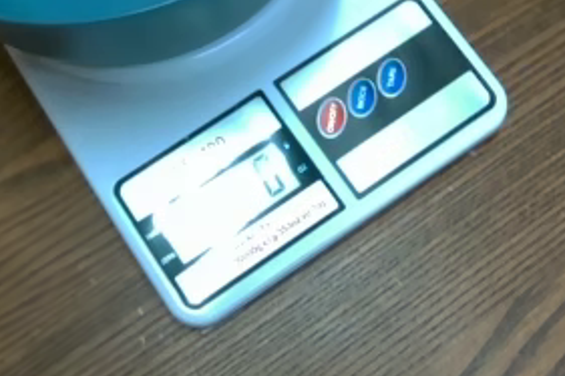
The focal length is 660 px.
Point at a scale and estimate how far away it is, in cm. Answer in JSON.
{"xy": [252, 141], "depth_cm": 24.8}
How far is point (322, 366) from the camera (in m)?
0.24
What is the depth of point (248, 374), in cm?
23.9
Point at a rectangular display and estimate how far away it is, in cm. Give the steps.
Location: (230, 198)
Edges: (151, 250), (301, 148)
Size in pixels = √((301 - 151)² + (250 - 148)²) = 181 px
True size ≈ 6.7 cm
Depth = focal length × true size / size in pixels = 660 × 6.7 / 181 = 24.4 cm
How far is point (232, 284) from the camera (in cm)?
23.6
